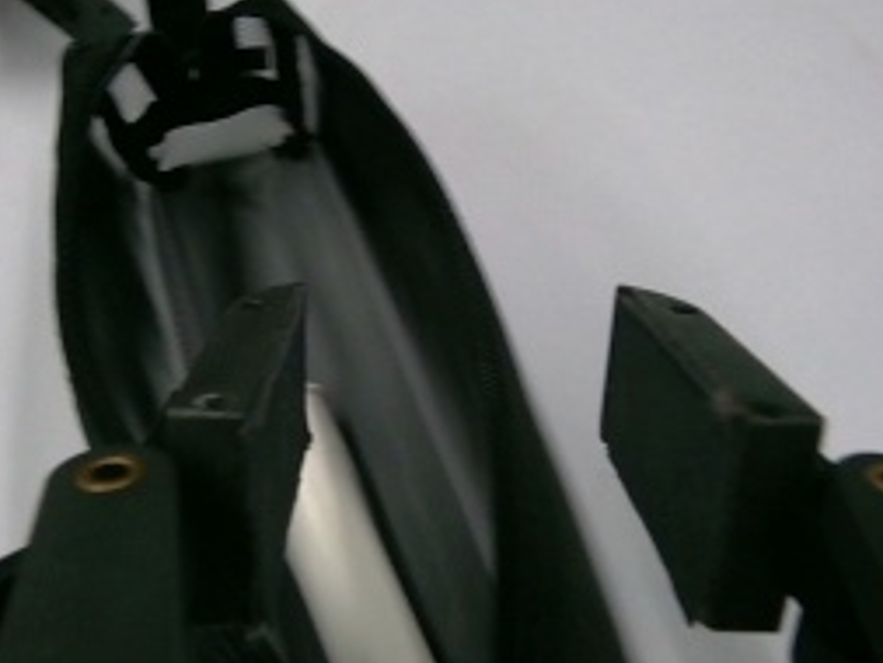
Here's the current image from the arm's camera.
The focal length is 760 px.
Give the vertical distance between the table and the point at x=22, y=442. Relative to the table, the height of the point at x=22, y=442 is 0.0 centimeters.
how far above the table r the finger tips The tool tip's height over the table is 9.3 centimeters.
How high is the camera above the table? The camera is 19.2 centimeters above the table.
